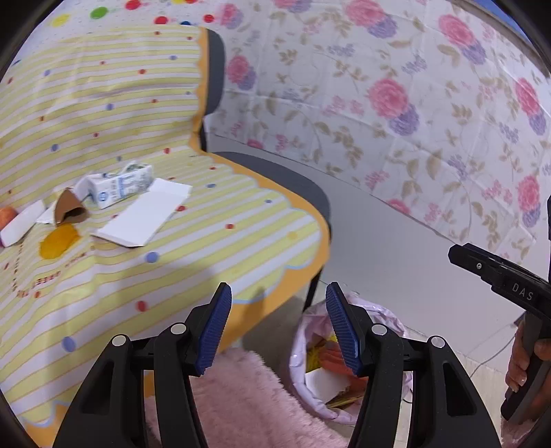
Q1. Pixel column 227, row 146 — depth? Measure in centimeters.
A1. 73.9 cm

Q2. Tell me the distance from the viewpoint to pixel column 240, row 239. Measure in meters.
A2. 0.237 m

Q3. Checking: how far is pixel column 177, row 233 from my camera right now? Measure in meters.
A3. 0.224 m

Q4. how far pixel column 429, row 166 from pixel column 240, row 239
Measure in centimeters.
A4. 49.7 cm

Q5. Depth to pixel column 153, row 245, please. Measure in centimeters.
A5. 20.1 cm

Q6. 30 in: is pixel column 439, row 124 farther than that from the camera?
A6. No

